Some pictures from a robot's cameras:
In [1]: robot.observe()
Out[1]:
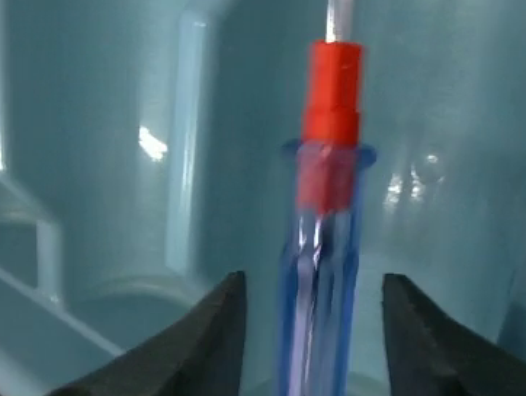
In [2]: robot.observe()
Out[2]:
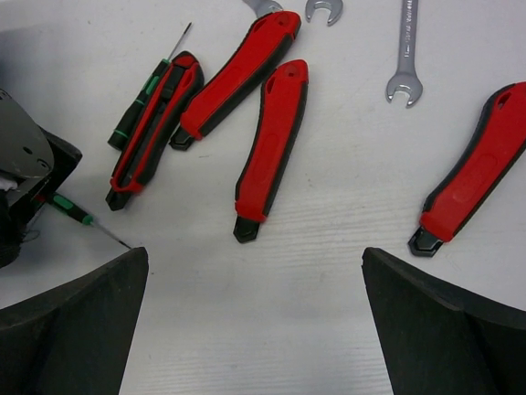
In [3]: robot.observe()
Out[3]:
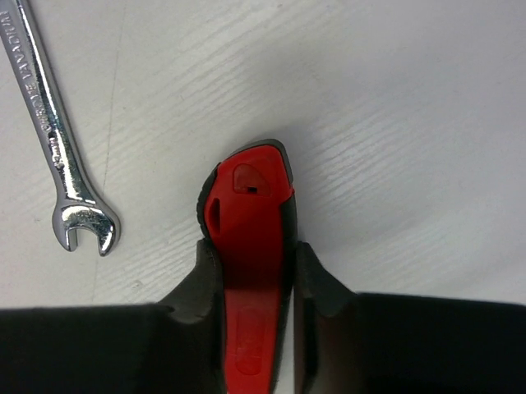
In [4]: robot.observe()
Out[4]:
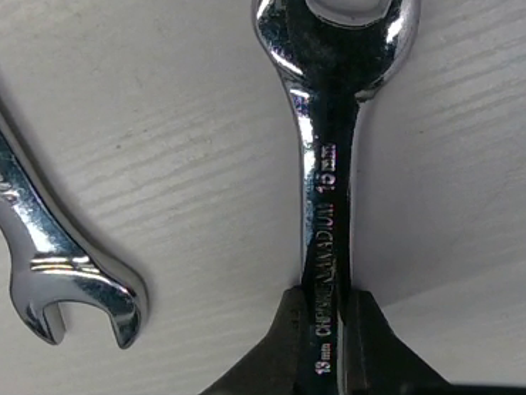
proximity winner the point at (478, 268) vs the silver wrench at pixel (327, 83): silver wrench at pixel (327, 83)
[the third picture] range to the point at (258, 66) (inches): 4.8
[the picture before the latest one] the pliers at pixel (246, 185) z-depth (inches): 4.6
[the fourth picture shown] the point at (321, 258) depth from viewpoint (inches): 5.2
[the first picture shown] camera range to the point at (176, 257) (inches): 8.3
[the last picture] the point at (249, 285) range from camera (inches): 5.7
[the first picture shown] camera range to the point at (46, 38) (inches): 10.4
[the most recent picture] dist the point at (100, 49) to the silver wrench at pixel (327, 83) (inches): 1.8
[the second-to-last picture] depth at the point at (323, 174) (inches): 5.3
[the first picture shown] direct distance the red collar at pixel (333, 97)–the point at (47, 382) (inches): 8.2
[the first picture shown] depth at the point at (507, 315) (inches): 5.0
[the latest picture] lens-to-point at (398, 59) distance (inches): 4.2
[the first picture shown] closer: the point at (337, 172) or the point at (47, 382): point at (337, 172)
